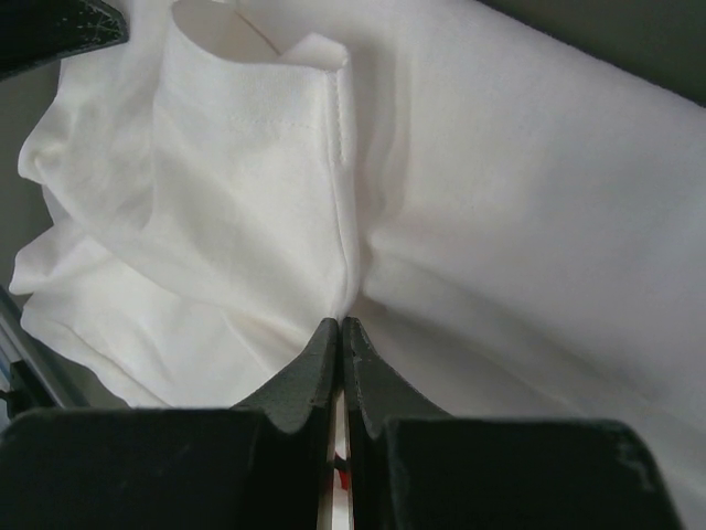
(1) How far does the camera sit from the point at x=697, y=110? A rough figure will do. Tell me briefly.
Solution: Depth: 9 cm.
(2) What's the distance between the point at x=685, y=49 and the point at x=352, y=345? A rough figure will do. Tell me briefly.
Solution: About 10 cm.
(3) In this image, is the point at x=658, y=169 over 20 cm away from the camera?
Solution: no
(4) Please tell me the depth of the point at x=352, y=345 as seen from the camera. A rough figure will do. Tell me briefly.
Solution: Estimated at 11 cm.
